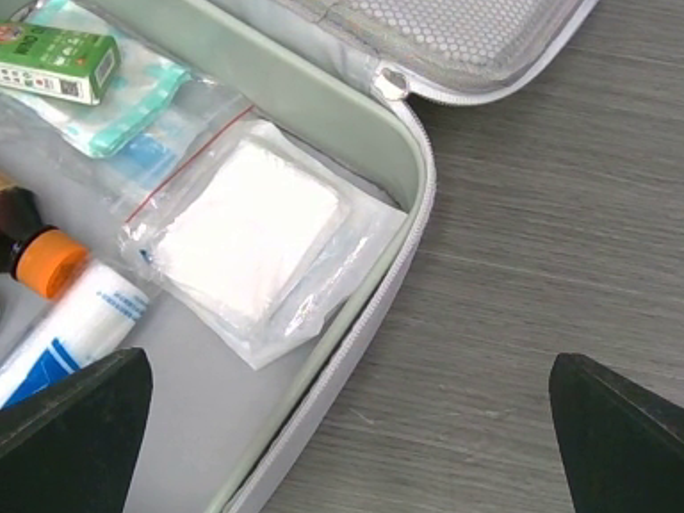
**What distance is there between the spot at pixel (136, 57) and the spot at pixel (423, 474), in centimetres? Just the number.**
24.3

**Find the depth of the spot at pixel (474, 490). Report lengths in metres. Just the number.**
0.314

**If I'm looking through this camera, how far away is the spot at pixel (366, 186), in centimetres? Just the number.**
33.5

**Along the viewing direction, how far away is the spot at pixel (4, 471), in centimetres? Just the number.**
9.1

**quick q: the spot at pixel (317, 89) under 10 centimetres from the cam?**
No.

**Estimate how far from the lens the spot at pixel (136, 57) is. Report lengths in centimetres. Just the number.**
34.8

